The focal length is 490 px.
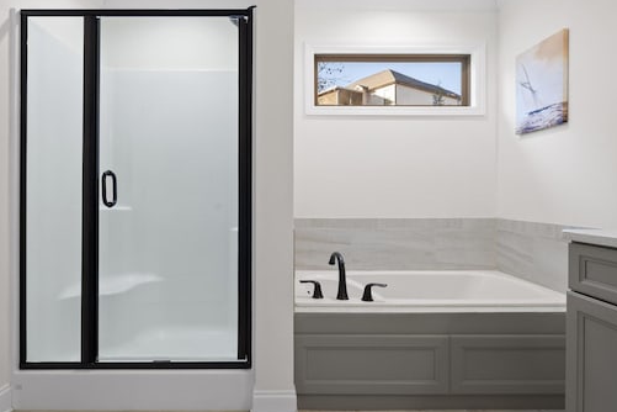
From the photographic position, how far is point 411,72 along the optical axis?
3.47m

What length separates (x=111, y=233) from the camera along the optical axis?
2.33 metres

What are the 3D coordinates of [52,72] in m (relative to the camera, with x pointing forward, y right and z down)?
(2.32, -1.26, -0.66)

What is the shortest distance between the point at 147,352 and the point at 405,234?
1.88 m

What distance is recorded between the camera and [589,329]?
1.58 m

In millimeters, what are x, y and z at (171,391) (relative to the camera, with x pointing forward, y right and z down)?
(2279, -646, 874)

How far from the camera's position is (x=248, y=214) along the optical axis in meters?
2.33

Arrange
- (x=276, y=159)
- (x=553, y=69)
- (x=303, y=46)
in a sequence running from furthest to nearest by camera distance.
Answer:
(x=303, y=46)
(x=553, y=69)
(x=276, y=159)

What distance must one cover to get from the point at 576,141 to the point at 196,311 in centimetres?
215

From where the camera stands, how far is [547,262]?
2852mm

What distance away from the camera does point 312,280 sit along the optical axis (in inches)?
114

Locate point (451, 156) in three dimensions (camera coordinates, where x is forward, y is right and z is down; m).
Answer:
(3.43, 0.99, -0.35)

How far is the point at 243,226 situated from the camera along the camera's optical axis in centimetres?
234

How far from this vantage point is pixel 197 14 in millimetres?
2244

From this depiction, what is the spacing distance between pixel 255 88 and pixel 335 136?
1.23 meters

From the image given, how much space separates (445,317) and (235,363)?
102 cm

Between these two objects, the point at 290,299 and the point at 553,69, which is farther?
the point at 553,69

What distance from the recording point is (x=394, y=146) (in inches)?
134

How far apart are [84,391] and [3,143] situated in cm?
122

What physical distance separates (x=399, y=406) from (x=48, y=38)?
2464mm

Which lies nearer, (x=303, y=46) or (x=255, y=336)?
(x=255, y=336)

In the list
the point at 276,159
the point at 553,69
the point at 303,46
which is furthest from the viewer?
the point at 303,46

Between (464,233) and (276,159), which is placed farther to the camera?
(464,233)
